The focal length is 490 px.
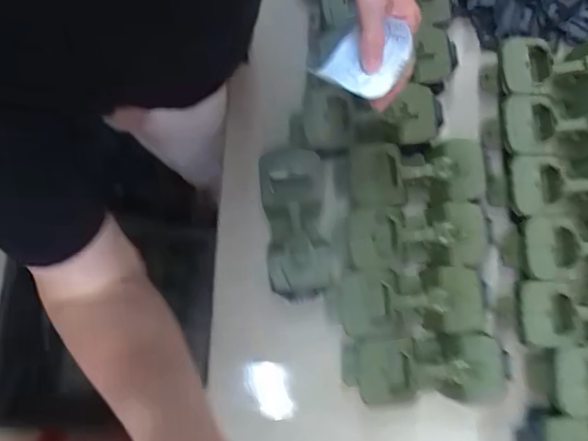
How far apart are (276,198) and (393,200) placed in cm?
15.5

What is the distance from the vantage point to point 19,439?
96.6 cm

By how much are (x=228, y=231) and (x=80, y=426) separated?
70.2cm

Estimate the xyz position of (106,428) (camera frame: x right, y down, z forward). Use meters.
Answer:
(-0.419, 0.464, 1.084)

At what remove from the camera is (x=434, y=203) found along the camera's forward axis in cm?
62.0

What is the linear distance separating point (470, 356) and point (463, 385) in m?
0.034

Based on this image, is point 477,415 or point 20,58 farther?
point 477,415

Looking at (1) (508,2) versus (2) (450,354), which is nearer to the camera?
(2) (450,354)

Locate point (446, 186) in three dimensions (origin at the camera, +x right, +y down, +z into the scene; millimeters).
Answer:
(190, -43, 607)

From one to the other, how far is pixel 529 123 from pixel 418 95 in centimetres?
14.7

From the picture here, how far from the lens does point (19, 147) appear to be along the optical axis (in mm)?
365

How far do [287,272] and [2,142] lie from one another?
322 millimetres

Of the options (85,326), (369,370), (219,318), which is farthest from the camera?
(219,318)

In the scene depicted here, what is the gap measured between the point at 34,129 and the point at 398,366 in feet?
1.479

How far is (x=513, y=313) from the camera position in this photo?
0.637 metres

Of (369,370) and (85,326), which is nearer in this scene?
(85,326)

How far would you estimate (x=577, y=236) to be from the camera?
59.5 centimetres

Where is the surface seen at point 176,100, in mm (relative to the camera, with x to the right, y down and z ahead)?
(-129, -132, 533)

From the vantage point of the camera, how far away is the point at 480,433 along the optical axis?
0.617m

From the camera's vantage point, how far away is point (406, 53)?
41.8 centimetres

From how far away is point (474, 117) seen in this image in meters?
0.691

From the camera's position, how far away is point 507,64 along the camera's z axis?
0.625 m

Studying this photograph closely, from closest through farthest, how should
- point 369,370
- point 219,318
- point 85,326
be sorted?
point 85,326
point 369,370
point 219,318
